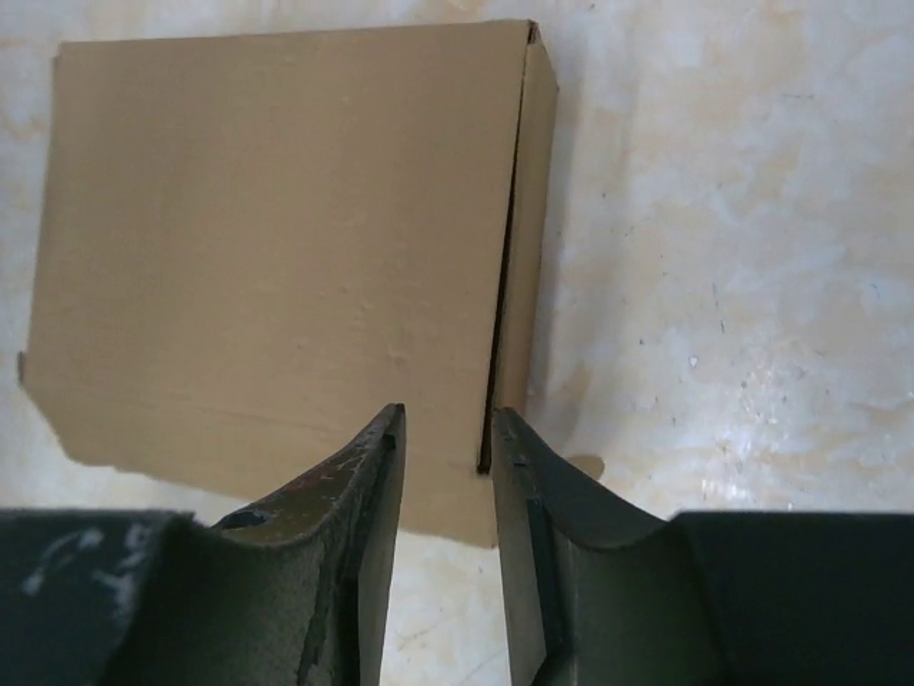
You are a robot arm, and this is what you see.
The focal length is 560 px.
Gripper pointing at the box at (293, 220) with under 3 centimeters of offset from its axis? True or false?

false

